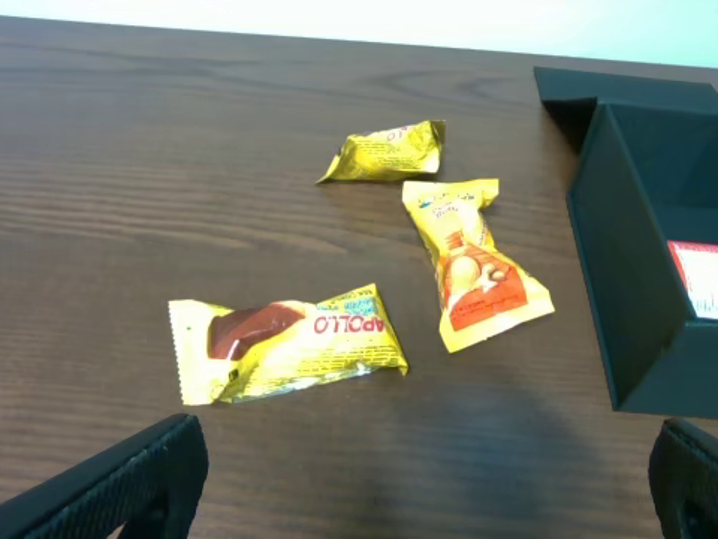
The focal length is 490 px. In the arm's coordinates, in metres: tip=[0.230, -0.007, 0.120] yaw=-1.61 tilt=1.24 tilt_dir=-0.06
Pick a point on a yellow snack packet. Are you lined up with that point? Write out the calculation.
Yellow snack packet: pixel (492, 298)
Where the gripper would land if lowered straight down: below the picture
Error right in the picture: about 0.047 m
Error up in the picture: about 0.139 m
Picture right, in the arm's axes = (cos(yaw), sin(yaw)) = (cos(-1.61), sin(-1.61)) = (-0.039, -0.999)
Picture up, in the arm's axes = (-sin(yaw), cos(yaw)) = (0.999, -0.039)
Move = error right * picture right + error up * picture up = 0.047 * (-0.039, -0.999) + 0.139 * (0.999, -0.039) = (0.137, -0.052) m
Goal = tip + move = (0.230, -0.007) + (0.137, -0.052) = (0.367, -0.059) m
Distance to move = sqrt(0.137^2 + (-0.052)^2) = 0.147 m
Lined up (within 0.02 m)? 0.147 >= 0.02, so no
